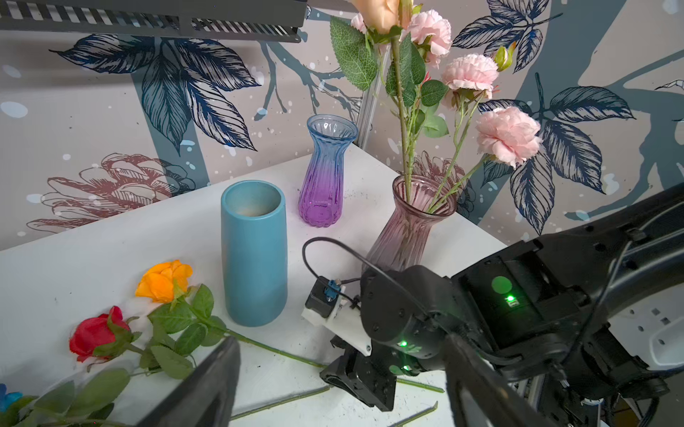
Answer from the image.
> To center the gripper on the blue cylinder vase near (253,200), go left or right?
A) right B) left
B
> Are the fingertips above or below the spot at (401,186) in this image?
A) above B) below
B
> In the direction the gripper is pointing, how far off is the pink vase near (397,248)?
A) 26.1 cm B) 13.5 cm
A
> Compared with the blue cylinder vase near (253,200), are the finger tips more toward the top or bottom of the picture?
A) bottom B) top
A
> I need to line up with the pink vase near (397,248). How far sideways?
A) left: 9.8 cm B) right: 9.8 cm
B
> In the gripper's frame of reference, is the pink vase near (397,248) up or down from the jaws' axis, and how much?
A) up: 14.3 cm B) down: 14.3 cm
B
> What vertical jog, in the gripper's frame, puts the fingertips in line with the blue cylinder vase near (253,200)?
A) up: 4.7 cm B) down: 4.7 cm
B
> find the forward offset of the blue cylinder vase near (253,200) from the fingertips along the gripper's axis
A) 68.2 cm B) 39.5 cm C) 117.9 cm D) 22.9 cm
D
